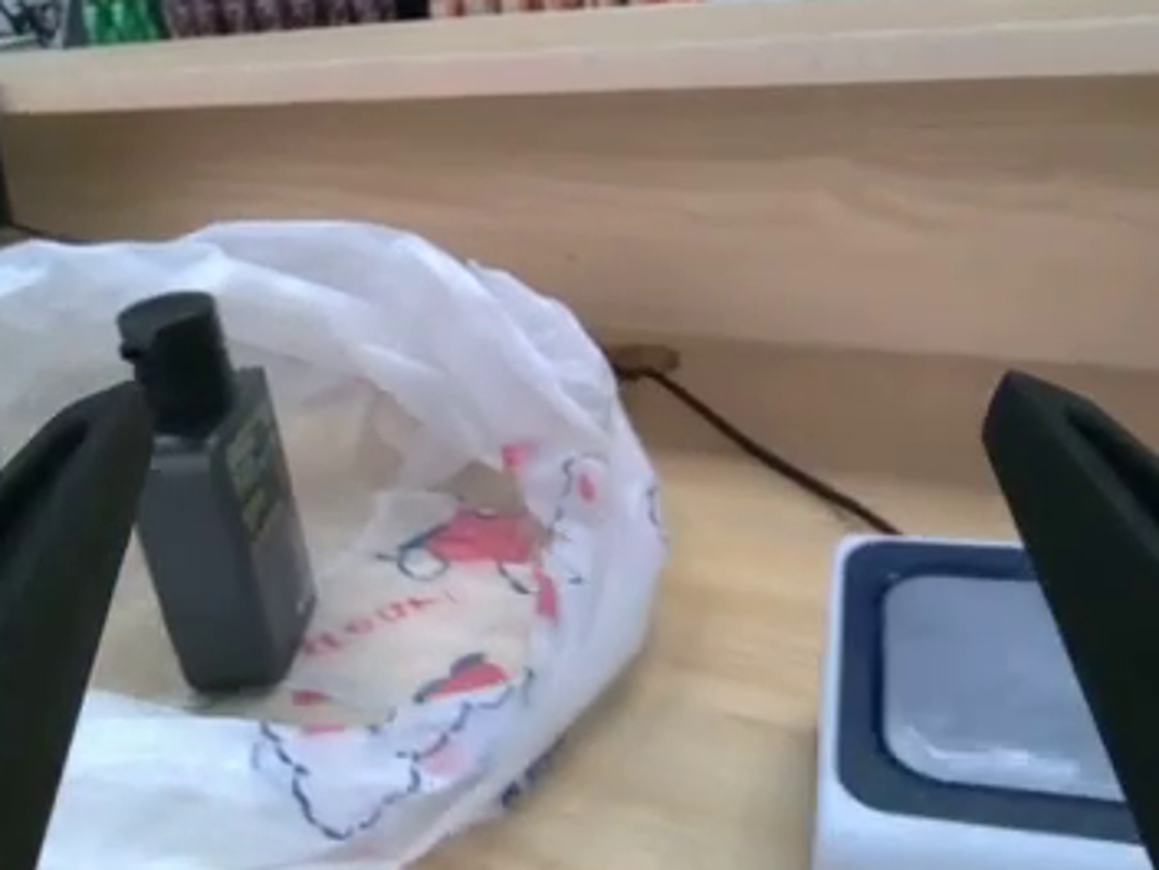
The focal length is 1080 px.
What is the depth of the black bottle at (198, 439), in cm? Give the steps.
Real size ≈ 14.1 cm
Edge pixels: (166, 298), (256, 688)
Size in pixels = √((256 − 166)² + (688 − 298)²) = 400 px
Depth = focal length × real size / size in pixels = 1080 × 14.1 / 400 = 38.1 cm
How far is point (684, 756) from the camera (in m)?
0.34
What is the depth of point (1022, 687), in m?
0.26
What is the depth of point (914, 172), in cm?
52.4
